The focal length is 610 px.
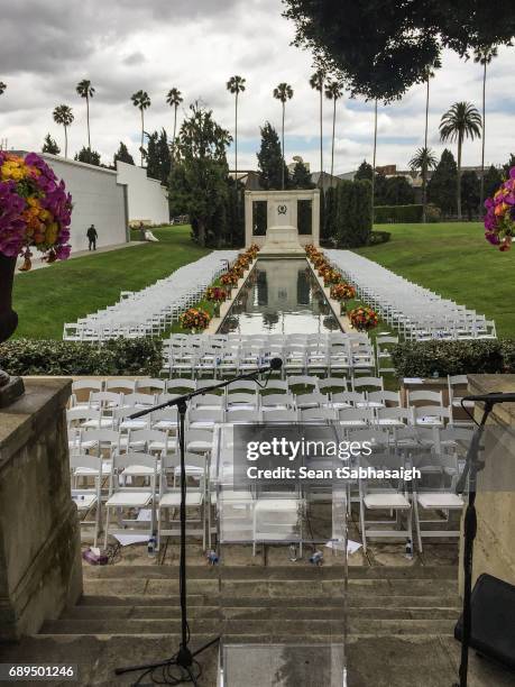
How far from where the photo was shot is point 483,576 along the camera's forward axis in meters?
3.61

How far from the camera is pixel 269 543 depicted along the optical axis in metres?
4.79

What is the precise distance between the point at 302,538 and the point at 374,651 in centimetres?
131

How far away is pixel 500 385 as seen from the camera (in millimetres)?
4090

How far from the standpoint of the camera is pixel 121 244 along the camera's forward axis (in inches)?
1815

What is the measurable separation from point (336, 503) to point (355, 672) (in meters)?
0.88

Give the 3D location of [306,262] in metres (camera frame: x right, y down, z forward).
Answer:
(3.45, -5.68, 42.53)

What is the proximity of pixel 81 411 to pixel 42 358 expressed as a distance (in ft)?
9.37

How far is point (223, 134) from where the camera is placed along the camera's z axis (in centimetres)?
4841

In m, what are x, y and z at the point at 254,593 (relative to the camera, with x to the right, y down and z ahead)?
(-0.02, 1.62, 3.96)

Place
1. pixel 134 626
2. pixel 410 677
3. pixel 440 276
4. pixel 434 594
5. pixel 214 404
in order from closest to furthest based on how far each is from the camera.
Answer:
pixel 410 677 < pixel 134 626 < pixel 434 594 < pixel 214 404 < pixel 440 276

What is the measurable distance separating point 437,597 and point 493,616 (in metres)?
1.24

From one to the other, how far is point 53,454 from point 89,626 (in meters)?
1.10

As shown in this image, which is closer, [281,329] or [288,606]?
[288,606]

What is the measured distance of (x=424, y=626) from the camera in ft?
12.1

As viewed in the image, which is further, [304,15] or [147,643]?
[304,15]

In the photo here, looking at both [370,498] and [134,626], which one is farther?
[370,498]

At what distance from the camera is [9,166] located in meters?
3.42

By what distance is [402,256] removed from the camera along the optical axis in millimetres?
40938

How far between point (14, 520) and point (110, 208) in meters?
42.7

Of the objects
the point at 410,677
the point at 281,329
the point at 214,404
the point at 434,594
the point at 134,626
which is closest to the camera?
the point at 410,677

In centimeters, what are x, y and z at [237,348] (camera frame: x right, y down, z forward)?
(-45, 11, 1343)

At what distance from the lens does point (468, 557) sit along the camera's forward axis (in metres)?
2.90
